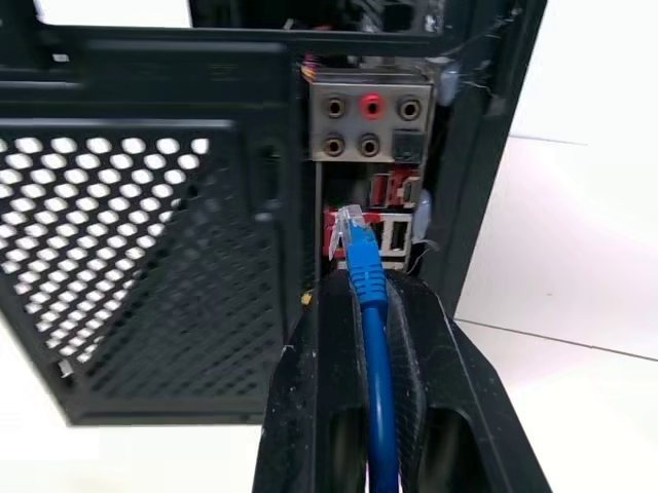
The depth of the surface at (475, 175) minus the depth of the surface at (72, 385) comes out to -44 mm.
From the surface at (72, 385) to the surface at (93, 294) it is 58 mm.
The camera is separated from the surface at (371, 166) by 142 mm.
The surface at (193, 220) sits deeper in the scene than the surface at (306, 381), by 81 mm.
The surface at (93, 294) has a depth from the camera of 158 mm.
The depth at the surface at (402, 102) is 126 mm.
